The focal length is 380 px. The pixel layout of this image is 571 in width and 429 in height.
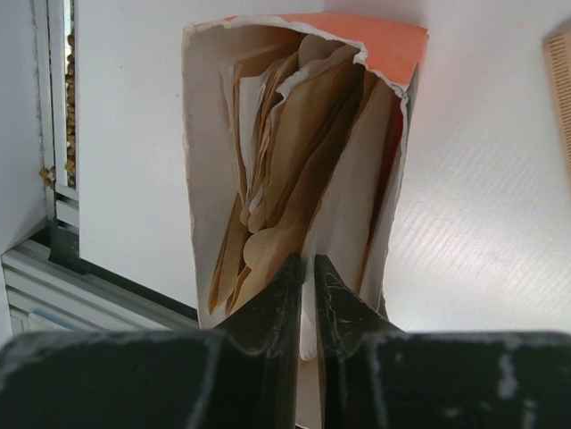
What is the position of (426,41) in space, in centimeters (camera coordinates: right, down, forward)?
(6.8, -8.3, 18.0)

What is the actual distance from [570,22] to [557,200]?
0.303 feet

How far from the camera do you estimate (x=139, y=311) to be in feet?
1.187

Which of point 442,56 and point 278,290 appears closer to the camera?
point 278,290

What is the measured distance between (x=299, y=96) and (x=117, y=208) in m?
0.227

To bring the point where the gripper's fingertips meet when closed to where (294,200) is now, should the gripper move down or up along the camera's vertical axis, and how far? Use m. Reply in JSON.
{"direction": "up", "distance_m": 0.023}

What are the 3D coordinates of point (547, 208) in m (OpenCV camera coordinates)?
(0.151, -0.003, 0.210)

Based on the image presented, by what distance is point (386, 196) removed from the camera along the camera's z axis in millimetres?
145

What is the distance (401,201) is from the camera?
0.234m

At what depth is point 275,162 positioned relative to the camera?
0.440 ft

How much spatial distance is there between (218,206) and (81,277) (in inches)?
12.01

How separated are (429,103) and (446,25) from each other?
0.038 meters

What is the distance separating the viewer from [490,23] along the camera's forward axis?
17.7 cm

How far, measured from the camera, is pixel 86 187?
11.97 inches

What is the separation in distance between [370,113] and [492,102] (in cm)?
10.2

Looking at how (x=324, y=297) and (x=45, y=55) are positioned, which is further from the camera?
(x=45, y=55)

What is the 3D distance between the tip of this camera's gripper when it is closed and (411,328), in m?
0.173

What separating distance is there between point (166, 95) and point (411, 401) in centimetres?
24.9

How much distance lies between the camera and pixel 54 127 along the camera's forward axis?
0.326 meters

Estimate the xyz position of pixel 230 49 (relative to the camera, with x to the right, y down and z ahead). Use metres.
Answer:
(-0.016, -0.047, 0.112)

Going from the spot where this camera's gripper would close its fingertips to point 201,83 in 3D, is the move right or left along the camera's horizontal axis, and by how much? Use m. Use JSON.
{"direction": "left", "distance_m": 0.032}

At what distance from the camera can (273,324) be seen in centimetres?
8.1

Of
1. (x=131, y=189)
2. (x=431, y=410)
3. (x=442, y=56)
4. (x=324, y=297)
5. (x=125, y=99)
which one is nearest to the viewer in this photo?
(x=431, y=410)

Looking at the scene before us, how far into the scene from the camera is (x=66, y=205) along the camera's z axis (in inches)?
13.63

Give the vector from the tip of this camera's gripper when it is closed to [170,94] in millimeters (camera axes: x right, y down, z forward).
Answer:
(-80, -93, 96)

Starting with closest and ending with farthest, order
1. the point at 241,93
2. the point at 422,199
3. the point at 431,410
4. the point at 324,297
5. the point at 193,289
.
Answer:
the point at 431,410
the point at 324,297
the point at 241,93
the point at 422,199
the point at 193,289

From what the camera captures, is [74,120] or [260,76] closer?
[260,76]
